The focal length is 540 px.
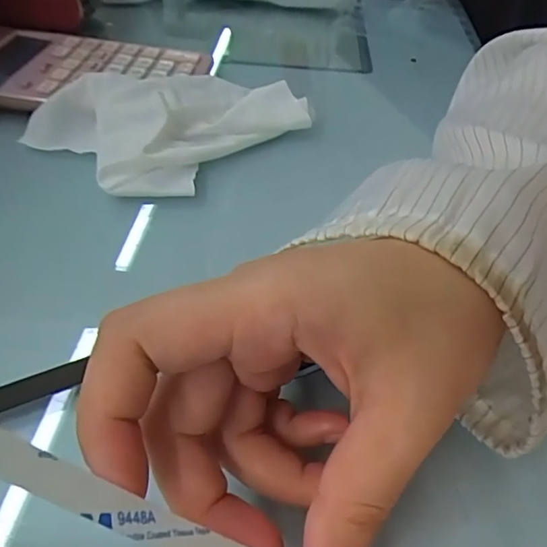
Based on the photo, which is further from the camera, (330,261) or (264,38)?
(264,38)

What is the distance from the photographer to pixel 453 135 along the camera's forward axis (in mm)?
233

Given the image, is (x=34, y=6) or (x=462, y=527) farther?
(x=34, y=6)

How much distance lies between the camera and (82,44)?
0.399 m

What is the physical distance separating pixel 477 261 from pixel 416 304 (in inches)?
0.91

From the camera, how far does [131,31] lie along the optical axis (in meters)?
0.545

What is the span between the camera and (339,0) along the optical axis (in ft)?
1.728

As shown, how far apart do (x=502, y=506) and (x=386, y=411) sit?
0.228 ft

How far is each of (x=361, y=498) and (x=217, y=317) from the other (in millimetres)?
59

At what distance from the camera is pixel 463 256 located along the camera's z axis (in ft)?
0.488

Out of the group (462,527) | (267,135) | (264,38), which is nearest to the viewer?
(462,527)

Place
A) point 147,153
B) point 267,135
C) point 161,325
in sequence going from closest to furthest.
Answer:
point 161,325, point 147,153, point 267,135

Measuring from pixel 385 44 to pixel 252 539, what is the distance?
0.443m

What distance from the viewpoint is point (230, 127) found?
12.88 inches

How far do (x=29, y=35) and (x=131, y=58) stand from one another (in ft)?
0.303

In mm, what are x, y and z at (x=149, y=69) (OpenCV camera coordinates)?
(-86, -143, 378)

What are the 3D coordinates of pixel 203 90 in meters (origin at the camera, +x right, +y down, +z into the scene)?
(-0.043, -0.112, 0.332)

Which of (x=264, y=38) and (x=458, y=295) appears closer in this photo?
(x=458, y=295)

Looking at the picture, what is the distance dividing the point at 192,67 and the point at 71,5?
0.457ft

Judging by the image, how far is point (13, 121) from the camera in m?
0.343

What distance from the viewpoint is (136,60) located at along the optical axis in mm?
391

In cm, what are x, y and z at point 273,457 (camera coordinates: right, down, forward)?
(0.0, 5.6, 16.3)

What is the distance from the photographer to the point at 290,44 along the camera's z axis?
1.795ft
